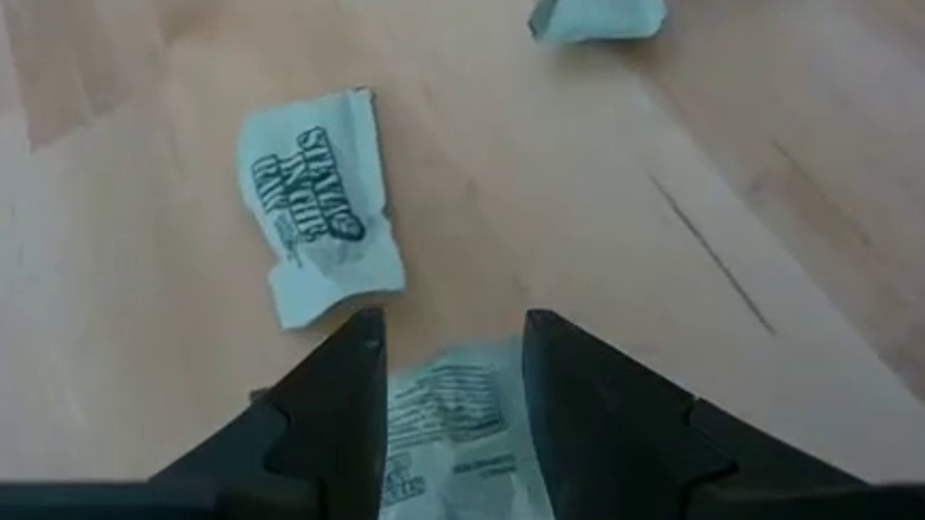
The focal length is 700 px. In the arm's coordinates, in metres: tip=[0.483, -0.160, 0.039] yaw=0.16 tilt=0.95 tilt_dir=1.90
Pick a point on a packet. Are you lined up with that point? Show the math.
Packet: pixel (450, 448)
Spot straight below the gripper: (469, 367)
Gap right in the image ≈ -0.004 m
Gap up in the image ≈ -0.014 m
Image right, in the arm's axes = (cos(yaw), sin(yaw)) = (cos(0.16), sin(0.16)) = (0.987, 0.159)
Image up, in the arm's axes = (-sin(yaw), cos(yaw)) = (-0.159, 0.987)
Move = gap right · image right + gap up · image up = -0.004 · (0.987, 0.159) + (-0.014) · (-0.159, 0.987) = (-0.002, -0.014) m
Goal = tip + move = (0.483, -0.160) + (-0.002, -0.014) = (0.481, -0.174) m
Distance to move = √((-0.002)² + (-0.014)²) = 0.014 m
Lined up (within 0.02 m)? 0.014 < 0.02, so yes
